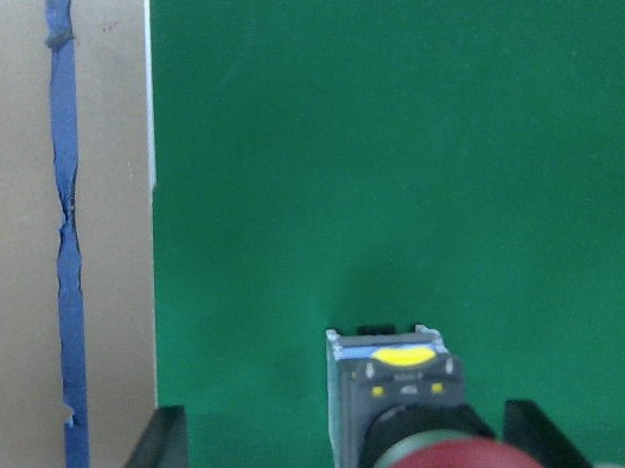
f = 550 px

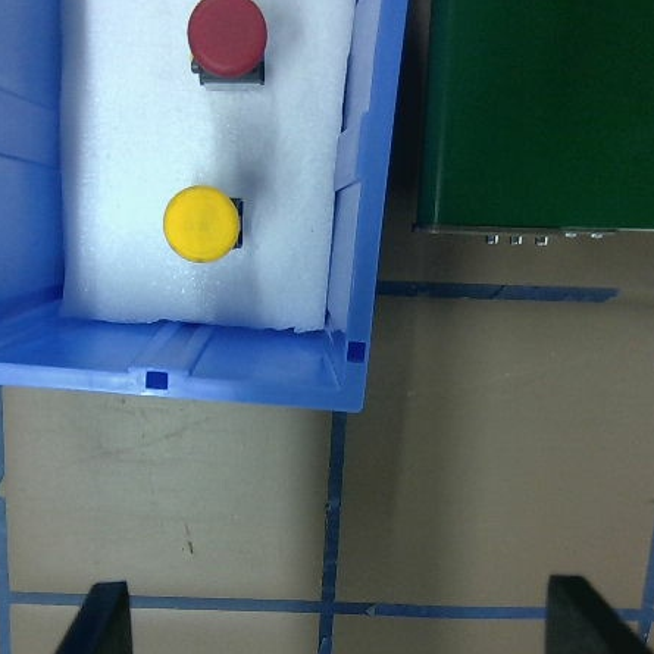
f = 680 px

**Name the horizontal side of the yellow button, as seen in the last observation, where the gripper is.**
Right

